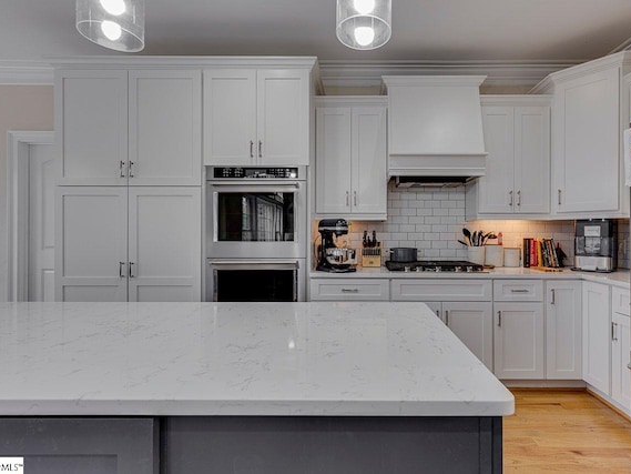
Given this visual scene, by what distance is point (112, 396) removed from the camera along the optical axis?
2.45 feet

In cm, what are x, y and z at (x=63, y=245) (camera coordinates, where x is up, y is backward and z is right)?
(-7, -293, -185)

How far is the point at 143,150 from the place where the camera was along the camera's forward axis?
114 inches

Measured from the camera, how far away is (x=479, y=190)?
3.21 m

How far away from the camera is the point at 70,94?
292 cm

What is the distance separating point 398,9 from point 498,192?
5.28ft

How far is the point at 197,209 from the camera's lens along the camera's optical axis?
2891mm

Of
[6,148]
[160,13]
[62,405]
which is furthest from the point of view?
[6,148]

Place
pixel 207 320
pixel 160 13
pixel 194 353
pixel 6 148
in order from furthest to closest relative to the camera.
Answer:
1. pixel 6 148
2. pixel 160 13
3. pixel 207 320
4. pixel 194 353

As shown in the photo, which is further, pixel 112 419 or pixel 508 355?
pixel 508 355

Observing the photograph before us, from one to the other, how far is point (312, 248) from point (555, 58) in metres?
2.67

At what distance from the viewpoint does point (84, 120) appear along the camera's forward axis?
2912 millimetres

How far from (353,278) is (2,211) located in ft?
10.7

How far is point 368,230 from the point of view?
354 centimetres

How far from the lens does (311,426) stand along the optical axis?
77cm

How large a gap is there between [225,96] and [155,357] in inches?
93.1

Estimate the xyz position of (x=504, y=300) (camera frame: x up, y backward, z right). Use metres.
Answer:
(-0.47, -2.88, 1.41)

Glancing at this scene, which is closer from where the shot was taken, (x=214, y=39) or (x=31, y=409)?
(x=31, y=409)

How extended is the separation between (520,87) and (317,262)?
8.12 ft

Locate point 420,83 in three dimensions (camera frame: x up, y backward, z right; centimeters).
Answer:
(122, -310, 84)

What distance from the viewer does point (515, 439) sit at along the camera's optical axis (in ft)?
7.46

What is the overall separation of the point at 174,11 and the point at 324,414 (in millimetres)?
2933

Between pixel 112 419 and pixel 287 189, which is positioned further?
pixel 287 189
